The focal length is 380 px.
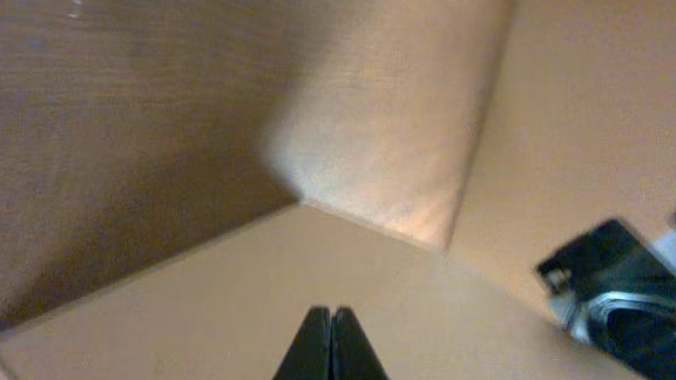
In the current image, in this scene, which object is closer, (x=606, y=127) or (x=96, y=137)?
(x=96, y=137)

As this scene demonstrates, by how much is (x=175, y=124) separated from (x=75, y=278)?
7.5 cm

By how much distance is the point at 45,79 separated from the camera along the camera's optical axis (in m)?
0.123

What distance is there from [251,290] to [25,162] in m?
0.102

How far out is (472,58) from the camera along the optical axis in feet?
1.859

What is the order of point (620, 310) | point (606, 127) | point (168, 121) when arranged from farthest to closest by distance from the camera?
point (606, 127) → point (620, 310) → point (168, 121)

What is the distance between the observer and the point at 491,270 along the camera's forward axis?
2.837 feet

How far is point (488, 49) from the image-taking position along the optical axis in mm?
649

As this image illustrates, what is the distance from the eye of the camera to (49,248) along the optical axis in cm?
14.0

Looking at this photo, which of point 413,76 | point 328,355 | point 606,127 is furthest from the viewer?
point 606,127

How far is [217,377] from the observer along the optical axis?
0.135 metres

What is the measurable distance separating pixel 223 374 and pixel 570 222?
806 mm

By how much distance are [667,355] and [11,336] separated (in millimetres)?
309

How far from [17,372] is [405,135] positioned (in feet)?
1.219

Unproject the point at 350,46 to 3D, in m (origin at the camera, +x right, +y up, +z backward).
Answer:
(0.009, 0.103, -0.273)

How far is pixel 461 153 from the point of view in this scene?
70.3 cm

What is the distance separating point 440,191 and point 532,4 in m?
0.430

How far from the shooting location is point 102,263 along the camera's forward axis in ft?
0.525

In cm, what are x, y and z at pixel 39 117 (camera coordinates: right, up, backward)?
(-9.9, 2.4, -12.5)

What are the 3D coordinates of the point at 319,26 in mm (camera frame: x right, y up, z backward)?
(-11, 102, -237)

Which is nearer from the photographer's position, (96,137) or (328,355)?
(328,355)

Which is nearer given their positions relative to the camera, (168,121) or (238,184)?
(168,121)

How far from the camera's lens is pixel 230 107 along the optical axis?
19.5 cm
